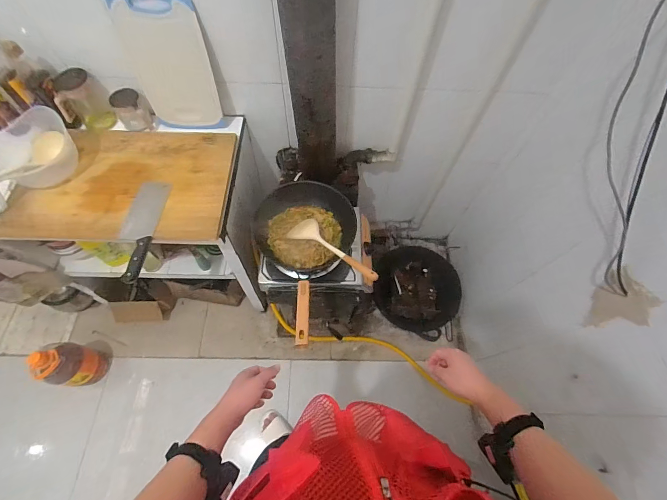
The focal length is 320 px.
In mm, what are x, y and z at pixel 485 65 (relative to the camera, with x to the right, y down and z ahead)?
(399, -485, 841)

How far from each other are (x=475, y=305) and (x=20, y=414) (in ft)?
7.098

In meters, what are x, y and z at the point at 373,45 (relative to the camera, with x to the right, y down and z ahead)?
(0.105, -0.535, 0.839)

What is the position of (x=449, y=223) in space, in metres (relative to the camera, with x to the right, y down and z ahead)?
(0.613, -0.142, 1.694)

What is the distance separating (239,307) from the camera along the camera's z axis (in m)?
1.570

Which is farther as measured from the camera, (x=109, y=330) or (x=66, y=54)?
(x=109, y=330)

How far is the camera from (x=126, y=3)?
2.543 ft

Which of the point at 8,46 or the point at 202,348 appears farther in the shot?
the point at 202,348

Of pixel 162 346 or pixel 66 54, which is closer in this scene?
pixel 66 54

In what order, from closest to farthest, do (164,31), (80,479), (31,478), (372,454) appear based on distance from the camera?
(372,454) < (164,31) < (80,479) < (31,478)

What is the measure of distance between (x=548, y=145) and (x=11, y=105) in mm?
1638

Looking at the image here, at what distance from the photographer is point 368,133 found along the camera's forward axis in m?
1.081

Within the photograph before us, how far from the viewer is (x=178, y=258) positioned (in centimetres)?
120.3

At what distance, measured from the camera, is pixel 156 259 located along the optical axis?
1162mm

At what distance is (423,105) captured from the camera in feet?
3.294

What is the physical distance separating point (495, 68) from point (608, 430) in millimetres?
937

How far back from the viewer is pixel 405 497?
12.61 inches

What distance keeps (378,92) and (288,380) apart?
47.29 inches

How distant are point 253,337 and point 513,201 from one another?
127.2 centimetres

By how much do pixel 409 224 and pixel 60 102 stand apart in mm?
1379

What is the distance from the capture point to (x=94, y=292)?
1380mm

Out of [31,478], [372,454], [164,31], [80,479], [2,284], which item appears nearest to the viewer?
[372,454]

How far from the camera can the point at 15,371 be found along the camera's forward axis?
151.1 cm
